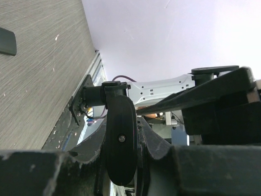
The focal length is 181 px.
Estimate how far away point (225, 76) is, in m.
0.178
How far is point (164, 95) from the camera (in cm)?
51.9
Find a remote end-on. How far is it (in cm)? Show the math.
Pixel: (120, 133)
Endpoints: (121, 95), (121, 185)
Span in the image = 185 − 95 = 90 px
True span ≈ 4.6 cm
Depth = focal length × true span ÷ span in the image = 181 × 4.6 ÷ 90 = 9.3 cm
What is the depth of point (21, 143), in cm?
29.4
